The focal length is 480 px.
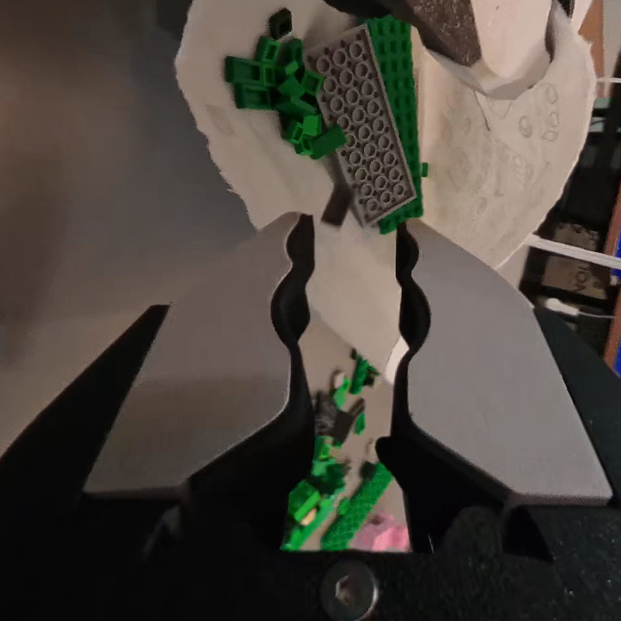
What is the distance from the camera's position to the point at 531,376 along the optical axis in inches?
3.06

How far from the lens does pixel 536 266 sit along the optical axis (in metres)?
3.806

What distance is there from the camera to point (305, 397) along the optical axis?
0.261 ft

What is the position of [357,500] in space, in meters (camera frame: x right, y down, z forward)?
(0.036, 0.129, 0.348)

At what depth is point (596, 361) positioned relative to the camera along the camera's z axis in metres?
0.079

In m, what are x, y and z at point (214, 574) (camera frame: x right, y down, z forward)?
(-0.009, 0.027, 0.055)

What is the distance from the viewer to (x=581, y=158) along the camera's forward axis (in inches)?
84.35

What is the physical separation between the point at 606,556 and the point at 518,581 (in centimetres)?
1.4

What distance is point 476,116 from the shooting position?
6.98 inches

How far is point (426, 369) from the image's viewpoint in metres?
0.080

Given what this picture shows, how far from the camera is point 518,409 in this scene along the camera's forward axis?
7.3 centimetres

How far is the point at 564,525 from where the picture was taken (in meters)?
0.060

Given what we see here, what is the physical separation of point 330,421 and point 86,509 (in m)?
0.215

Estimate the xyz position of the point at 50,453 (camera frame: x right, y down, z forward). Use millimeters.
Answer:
(-35, 19, 73)
